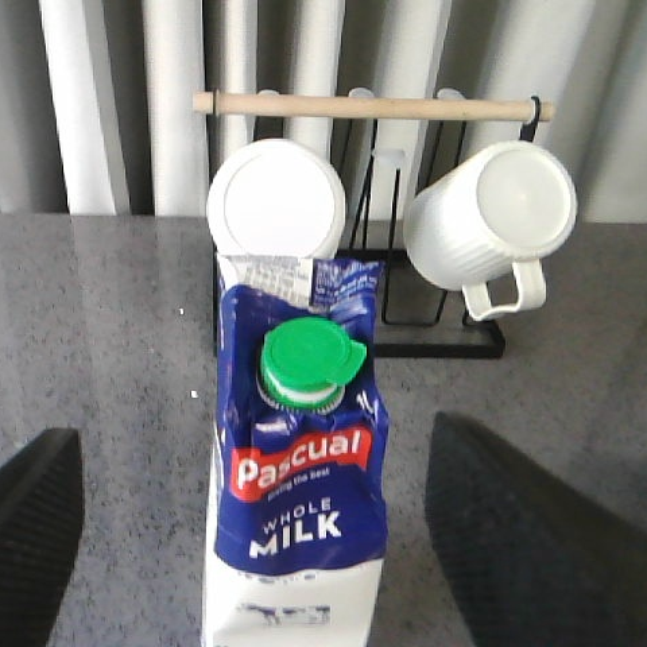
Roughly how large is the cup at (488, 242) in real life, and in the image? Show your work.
Real size ≈ 11.2 cm
Endpoints: (432, 282), (572, 184)
Size in the image = √((572 - 432)² + (282 - 184)²) = 171 px
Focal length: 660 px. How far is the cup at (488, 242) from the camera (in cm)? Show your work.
Distance from the camera = focal length × real size / size in the image = 660 × 11.2 / 171 = 43.2 cm
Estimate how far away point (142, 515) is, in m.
0.385
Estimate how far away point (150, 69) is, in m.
0.558
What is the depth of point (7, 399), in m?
0.452
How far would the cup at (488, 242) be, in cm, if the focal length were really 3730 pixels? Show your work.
Distance from the camera = focal length × real size / size in the image = 3730 × 11.2 / 171 = 244.3 cm
